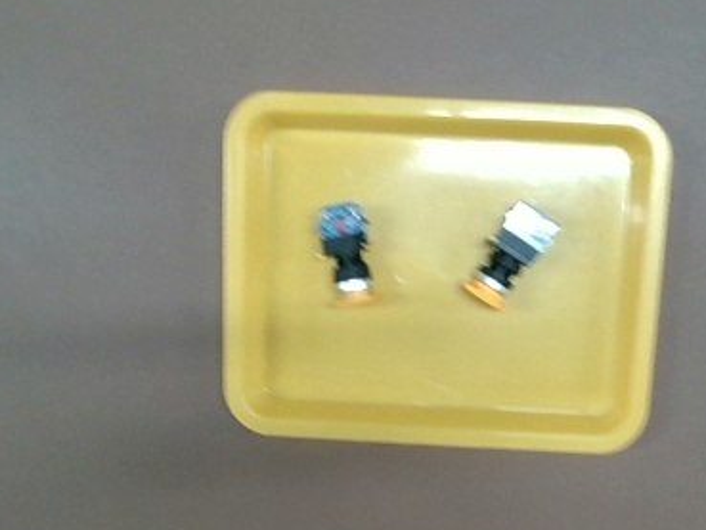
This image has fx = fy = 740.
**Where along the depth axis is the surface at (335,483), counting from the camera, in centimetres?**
61.6 centimetres.

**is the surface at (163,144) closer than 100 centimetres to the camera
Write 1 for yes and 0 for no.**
1

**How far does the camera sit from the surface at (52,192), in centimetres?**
63.7 centimetres.

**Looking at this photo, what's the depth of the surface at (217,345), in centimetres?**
62.4 centimetres.

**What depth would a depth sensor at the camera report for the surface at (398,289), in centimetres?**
59.9 centimetres.

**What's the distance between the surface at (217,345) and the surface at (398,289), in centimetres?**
15.7 centimetres.

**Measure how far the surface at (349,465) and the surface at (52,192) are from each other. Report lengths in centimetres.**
32.7 centimetres.

